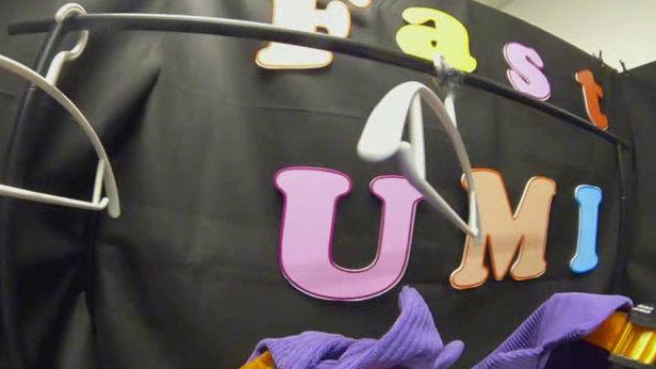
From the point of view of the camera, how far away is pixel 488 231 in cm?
67.2

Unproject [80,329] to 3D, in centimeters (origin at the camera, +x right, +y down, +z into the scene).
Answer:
(-42.6, 28.9, 42.7)

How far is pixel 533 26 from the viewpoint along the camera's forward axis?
945 millimetres

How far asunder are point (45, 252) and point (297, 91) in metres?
0.570

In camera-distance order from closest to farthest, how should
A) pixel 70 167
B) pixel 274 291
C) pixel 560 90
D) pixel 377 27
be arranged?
pixel 70 167 < pixel 274 291 < pixel 377 27 < pixel 560 90

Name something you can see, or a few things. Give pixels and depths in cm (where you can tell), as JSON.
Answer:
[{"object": "black rail", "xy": [292, 35], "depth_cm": 26.3}, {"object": "purple garment", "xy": [356, 363]}]

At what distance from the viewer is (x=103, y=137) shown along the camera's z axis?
0.463 meters

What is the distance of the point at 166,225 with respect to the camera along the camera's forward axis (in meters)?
0.547

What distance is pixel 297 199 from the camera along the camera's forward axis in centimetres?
62.5

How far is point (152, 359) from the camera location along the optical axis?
477 mm

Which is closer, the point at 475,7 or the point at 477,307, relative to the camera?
the point at 477,307

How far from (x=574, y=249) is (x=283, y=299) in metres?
0.777

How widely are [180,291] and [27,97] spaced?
0.462 metres

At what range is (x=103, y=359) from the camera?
44.5 centimetres

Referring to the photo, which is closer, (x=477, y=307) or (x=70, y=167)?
(x=70, y=167)

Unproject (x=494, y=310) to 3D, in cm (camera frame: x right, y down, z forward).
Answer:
(39.1, 32.2, 66.7)

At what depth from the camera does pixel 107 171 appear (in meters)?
0.321

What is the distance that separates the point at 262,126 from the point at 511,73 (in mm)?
725
